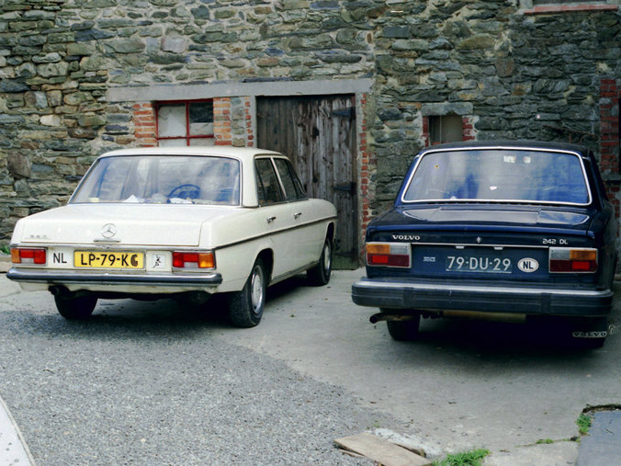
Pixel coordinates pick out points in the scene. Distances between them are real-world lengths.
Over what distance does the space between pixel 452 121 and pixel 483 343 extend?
4.90 meters

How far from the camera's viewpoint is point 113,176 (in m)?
7.09

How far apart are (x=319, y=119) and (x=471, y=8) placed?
2486mm

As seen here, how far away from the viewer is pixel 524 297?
16.7 ft

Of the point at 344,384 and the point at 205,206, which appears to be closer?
the point at 344,384

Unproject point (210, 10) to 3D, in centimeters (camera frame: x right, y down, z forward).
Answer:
(-140, -313, 1115)

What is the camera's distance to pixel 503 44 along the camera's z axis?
1028 cm

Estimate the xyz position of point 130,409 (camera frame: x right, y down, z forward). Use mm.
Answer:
(-1038, 1020, 4584)

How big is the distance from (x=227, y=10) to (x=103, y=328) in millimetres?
5871

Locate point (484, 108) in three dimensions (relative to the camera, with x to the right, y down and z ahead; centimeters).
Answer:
(229, -163, 1039)

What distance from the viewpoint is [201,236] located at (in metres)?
6.01

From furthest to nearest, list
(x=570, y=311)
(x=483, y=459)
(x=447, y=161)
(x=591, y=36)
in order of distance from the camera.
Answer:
(x=591, y=36), (x=447, y=161), (x=570, y=311), (x=483, y=459)

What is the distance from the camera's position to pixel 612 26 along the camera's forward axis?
9.99 m

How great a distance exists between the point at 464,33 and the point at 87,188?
5.67 metres

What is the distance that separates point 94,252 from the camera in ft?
20.2

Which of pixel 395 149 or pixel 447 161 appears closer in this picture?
pixel 447 161

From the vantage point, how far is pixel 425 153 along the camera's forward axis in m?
6.56

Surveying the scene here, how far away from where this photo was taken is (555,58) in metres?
10.2

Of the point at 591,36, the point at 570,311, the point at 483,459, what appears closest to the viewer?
the point at 483,459

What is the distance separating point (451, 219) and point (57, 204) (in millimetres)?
7854

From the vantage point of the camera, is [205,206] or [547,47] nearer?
[205,206]

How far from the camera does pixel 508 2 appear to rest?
10259mm

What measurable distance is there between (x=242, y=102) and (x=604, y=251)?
6796mm
